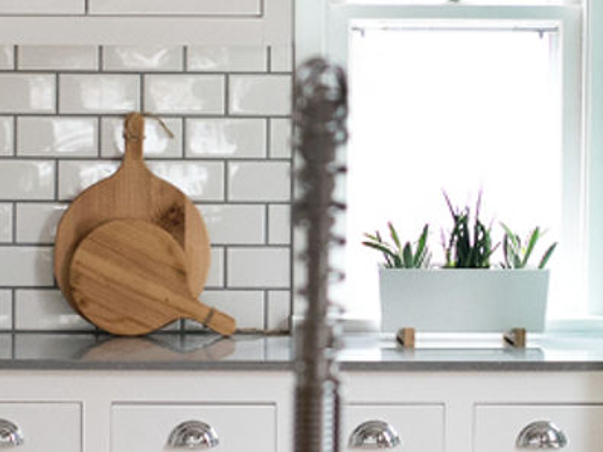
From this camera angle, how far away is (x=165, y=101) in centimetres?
409

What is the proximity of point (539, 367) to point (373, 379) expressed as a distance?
293mm

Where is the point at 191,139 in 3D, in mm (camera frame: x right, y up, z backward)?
(-224, 176, -4099)

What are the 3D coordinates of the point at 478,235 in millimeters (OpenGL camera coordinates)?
(351, -18, -4003)

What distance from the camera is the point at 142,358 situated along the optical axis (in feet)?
11.8

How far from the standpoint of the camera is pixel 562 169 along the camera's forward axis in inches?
163

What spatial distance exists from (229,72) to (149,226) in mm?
352

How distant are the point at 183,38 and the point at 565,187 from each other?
0.89 meters

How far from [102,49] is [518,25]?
0.85m

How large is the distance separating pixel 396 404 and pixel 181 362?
0.39 m

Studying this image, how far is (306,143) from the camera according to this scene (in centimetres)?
87

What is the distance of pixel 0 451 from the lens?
3.56 meters

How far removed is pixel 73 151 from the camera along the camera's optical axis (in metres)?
4.08

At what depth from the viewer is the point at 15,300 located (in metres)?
4.08

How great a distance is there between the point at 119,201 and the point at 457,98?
729 millimetres

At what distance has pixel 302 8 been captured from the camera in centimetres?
409

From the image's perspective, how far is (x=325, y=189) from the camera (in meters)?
0.88

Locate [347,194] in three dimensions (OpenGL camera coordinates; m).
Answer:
(0.10, 0.07, -4.20)
